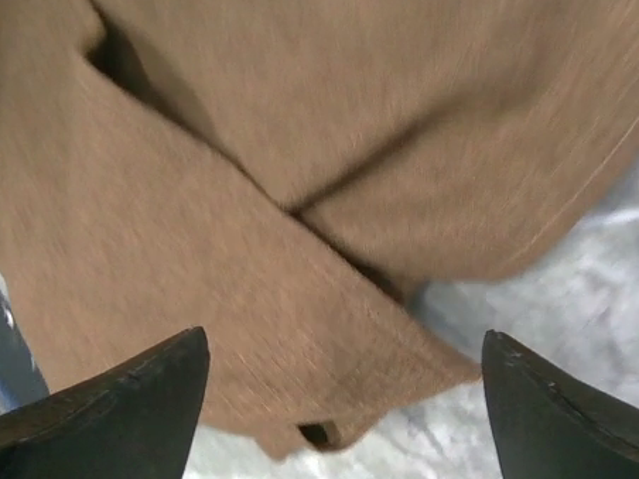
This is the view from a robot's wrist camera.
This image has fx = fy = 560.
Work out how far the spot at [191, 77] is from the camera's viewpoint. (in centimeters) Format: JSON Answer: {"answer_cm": 24.2}
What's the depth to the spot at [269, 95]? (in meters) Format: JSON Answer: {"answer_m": 0.228}
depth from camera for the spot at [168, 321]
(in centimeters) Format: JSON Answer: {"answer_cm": 25.1}
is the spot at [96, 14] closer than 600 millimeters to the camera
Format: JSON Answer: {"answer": true}
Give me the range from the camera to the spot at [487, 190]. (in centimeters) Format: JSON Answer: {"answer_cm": 20.1}
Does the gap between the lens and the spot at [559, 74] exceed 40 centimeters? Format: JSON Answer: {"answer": false}
